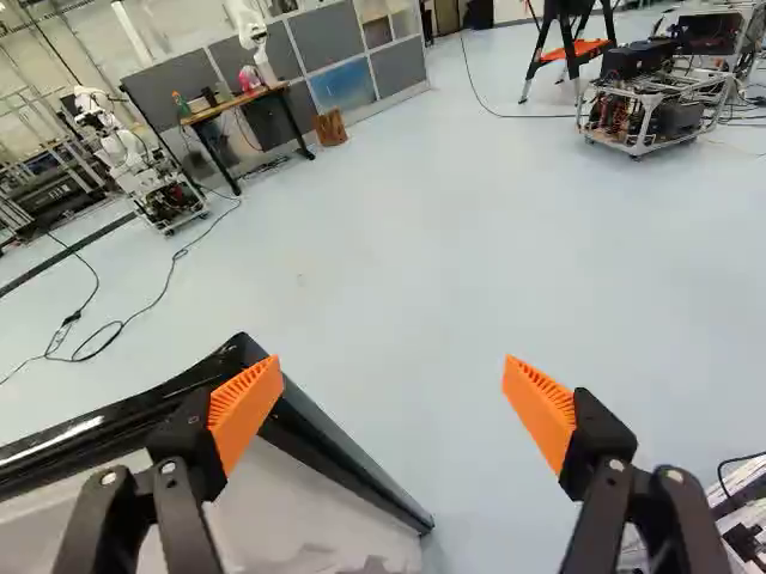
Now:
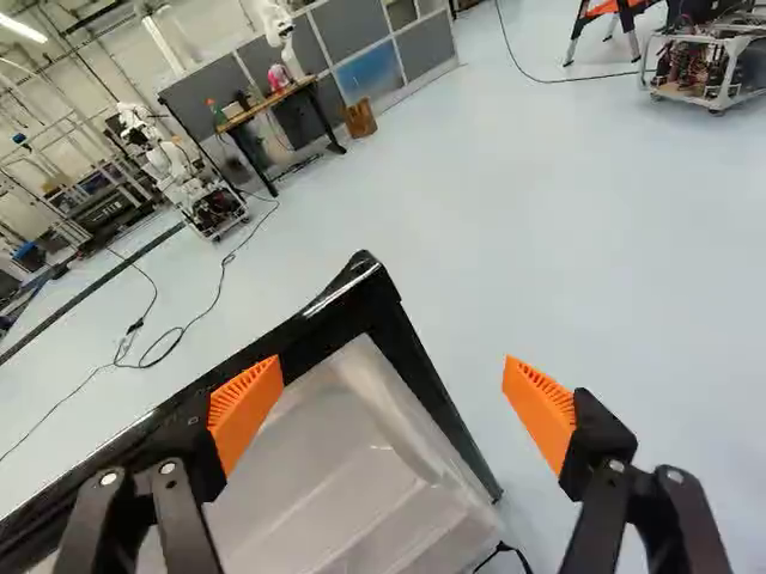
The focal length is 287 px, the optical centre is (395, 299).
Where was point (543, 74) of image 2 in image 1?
[501, 108]
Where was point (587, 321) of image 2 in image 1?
[505, 331]
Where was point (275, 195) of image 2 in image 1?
[238, 193]
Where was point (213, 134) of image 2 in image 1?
[176, 126]
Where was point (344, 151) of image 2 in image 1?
[312, 157]
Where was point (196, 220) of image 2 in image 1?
[150, 211]
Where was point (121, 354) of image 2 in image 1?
[53, 347]
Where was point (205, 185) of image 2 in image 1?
[161, 177]
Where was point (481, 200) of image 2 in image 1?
[432, 217]
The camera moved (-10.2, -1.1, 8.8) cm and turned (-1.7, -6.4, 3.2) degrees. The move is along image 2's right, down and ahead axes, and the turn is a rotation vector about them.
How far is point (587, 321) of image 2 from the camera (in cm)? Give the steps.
Match in image 1: (505, 331)
Lens distortion: small
Corrected for the turn = (505, 331) rotated by (1.7, 6.4, -3.2) degrees = (545, 316)
Disparity in x = 545 - 587 = -42 px
Pixels from centre = 545 - 395 = 150 px
Depth = (focal length * move right - pixels from centre * move ahead) / disparity = (287 * (-10.2) - 150 * 8.8) / (-42) = (-2927.4 - 1320) / (-42) = -4247.4 / (-42) = 101.1 cm
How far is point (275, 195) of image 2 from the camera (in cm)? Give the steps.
Match in image 1: (238, 193)
Lens distortion: small
Corrected for the turn = (238, 193) rotated by (1.7, 6.4, -3.2) degrees = (270, 197)
Disparity in x = 270 - 275 = -5 px, too small to triangulate
Depth ≈ 309.5 cm
